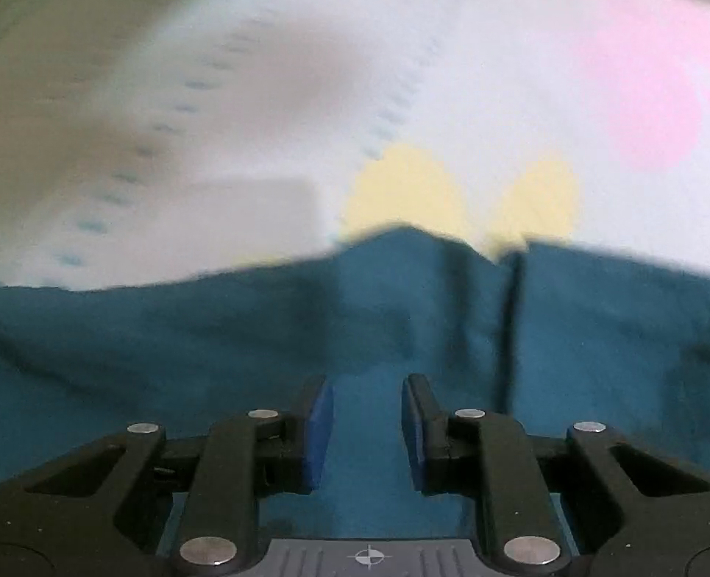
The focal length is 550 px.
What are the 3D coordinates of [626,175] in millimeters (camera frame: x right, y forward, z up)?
(174, 317, 72)

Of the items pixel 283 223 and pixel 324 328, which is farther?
pixel 283 223

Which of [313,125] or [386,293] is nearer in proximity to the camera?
[386,293]

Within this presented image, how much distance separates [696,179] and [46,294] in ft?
1.339

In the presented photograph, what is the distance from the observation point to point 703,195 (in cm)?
30.3

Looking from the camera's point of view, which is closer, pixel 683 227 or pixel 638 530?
pixel 638 530

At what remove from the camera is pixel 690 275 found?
0.791 ft

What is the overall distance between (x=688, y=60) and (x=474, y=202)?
0.273 metres

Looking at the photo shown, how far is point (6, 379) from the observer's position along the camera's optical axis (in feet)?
0.795

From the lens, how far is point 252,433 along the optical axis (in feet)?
0.313

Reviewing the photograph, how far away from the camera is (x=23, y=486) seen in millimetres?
71

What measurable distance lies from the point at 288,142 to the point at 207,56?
15.3 centimetres

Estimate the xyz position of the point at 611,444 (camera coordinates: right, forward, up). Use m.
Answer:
(0.045, 0.087, -0.028)

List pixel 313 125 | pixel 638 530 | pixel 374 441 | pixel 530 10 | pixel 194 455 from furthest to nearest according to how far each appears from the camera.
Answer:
pixel 530 10 → pixel 313 125 → pixel 374 441 → pixel 194 455 → pixel 638 530

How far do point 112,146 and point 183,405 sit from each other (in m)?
0.237

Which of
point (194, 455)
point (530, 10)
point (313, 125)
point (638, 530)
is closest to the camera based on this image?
point (638, 530)

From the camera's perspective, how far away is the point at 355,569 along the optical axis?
60 millimetres

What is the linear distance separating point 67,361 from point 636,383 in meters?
0.273

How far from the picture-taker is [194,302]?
0.870 feet

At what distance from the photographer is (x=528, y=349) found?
0.760 feet

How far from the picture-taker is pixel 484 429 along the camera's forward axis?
97mm

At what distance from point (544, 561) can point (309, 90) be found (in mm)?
379

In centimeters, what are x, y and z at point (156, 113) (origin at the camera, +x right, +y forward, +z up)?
(-15.6, 39.4, 13.5)
